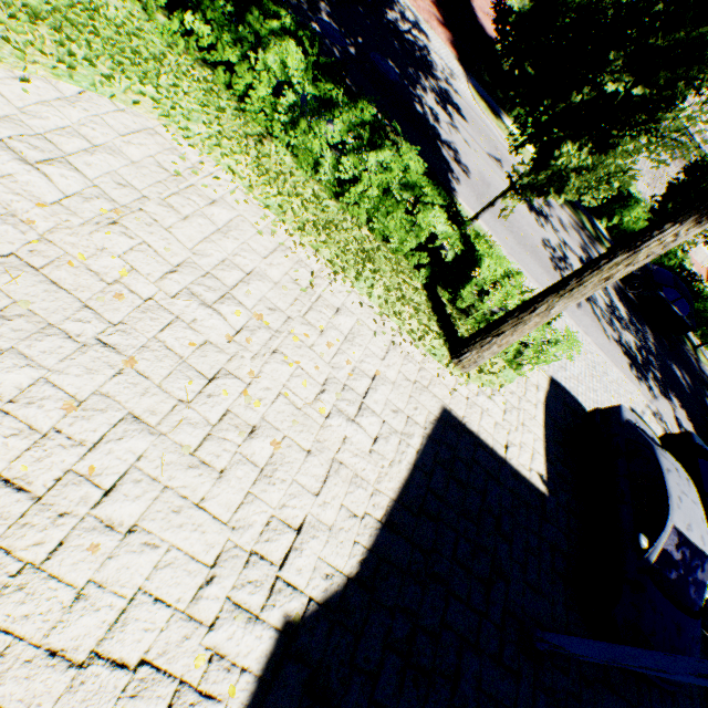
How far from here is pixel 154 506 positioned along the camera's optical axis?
345 centimetres

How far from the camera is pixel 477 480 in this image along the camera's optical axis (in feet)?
20.0

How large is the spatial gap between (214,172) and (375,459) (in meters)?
5.16

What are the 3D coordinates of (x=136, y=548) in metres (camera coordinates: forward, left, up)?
(3.25, 2.00, -1.78)

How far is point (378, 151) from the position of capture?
6.34 m

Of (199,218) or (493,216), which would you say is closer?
(199,218)

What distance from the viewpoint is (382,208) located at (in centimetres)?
780

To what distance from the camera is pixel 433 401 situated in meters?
6.32

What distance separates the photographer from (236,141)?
629 cm

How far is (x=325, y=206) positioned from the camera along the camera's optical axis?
686cm

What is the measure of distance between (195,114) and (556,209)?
16.5 metres

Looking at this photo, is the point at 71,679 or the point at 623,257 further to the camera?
the point at 623,257

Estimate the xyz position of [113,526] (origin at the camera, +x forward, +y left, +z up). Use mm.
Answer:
(3225, 2192, -1567)

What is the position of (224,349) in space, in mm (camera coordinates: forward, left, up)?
(4527, 1662, 64)

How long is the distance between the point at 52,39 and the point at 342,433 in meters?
6.95

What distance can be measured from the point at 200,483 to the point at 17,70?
5.75 m

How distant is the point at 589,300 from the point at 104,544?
15.8 m

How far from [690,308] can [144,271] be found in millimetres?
22735

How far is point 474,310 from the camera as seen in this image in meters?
8.46

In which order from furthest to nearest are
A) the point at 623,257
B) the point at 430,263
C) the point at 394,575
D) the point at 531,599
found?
the point at 430,263 > the point at 531,599 > the point at 623,257 > the point at 394,575

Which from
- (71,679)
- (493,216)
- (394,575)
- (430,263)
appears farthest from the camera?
(493,216)

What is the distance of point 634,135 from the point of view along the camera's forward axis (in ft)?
21.2

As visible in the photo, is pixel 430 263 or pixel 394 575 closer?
pixel 394 575
